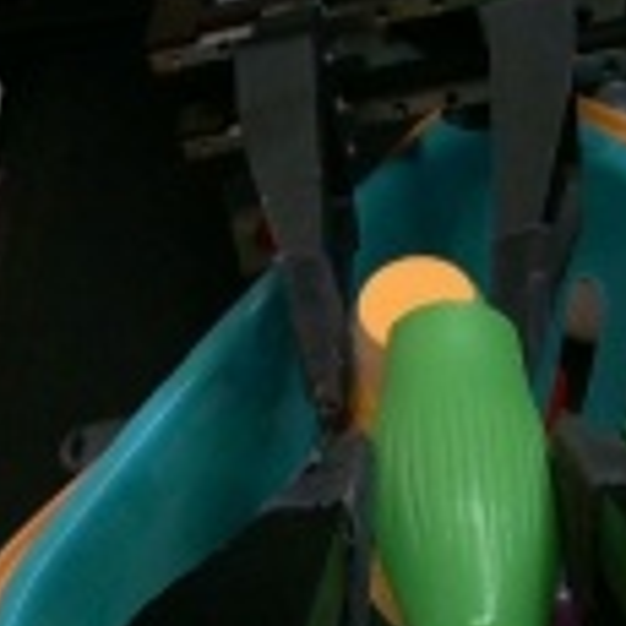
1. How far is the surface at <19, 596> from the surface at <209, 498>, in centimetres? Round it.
approx. 6 centimetres
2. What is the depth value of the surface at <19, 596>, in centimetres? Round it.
approx. 22 centimetres
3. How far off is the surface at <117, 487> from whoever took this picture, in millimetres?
approx. 231 millimetres
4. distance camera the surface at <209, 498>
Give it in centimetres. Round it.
approx. 26 centimetres
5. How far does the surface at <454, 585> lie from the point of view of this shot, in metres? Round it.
approx. 0.12 metres
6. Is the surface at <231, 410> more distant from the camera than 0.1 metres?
yep
